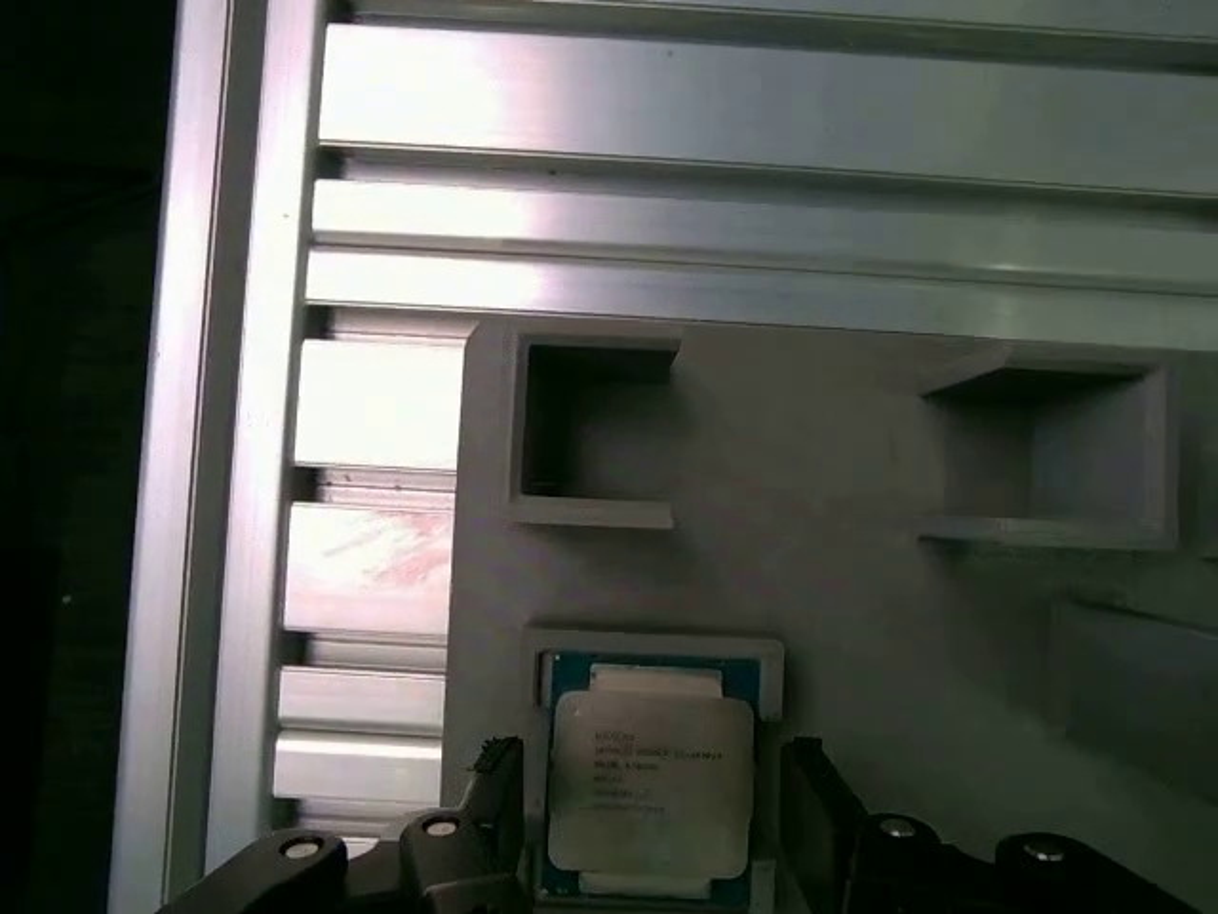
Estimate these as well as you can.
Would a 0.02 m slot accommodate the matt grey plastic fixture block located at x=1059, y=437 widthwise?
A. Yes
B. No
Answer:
B
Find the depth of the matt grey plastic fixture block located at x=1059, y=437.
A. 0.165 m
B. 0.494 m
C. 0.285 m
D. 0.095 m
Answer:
A
